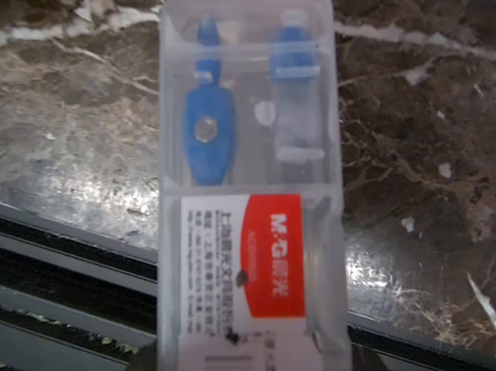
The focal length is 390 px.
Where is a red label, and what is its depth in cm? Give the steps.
Pixel: (273, 216)
Edge pixels: (241, 257), (303, 255)
Span in the image = √((303 − 241)² + (257 − 255)²) = 62 px
Real span ≈ 1.2 cm
Distance = focal length × real span / span in the image = 390 × 1.2 / 62 = 7.5 cm
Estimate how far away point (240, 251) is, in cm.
7.5
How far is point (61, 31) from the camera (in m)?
0.17
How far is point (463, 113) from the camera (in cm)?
16.2
